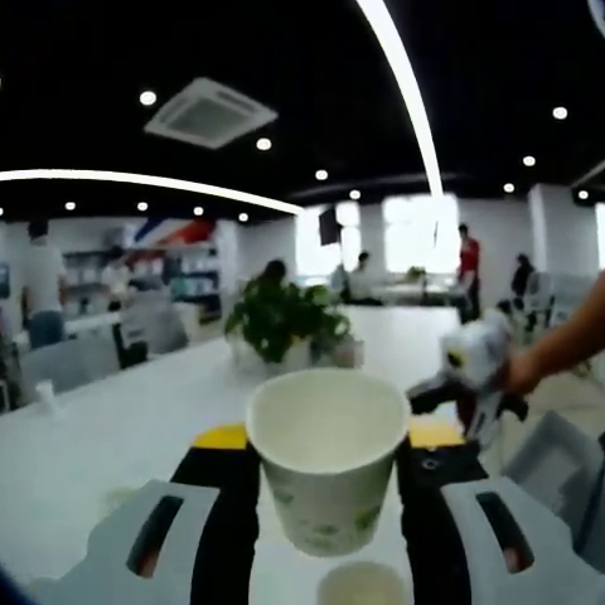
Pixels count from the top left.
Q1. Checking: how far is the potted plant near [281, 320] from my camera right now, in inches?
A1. 29.0 inches

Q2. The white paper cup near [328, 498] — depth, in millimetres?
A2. 78 millimetres

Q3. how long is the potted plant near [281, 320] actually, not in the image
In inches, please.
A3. 15.3 inches

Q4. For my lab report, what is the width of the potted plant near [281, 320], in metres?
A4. 0.243 metres

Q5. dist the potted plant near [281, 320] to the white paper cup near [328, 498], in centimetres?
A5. 66.8 centimetres

